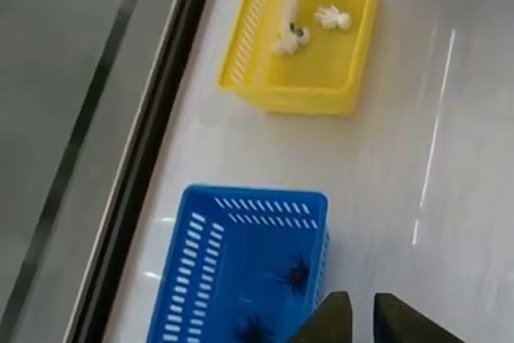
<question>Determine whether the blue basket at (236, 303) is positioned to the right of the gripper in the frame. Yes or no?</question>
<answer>no</answer>
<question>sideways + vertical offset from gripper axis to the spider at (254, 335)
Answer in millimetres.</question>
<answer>63 mm left; 136 mm down</answer>
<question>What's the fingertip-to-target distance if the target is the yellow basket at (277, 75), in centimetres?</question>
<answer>34.3 cm</answer>
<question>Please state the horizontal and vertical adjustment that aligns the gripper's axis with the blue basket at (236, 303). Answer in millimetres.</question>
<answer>79 mm left; 119 mm down</answer>
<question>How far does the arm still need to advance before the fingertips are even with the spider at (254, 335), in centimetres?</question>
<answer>20.1 cm</answer>
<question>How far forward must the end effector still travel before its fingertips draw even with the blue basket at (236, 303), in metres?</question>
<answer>0.220 m</answer>
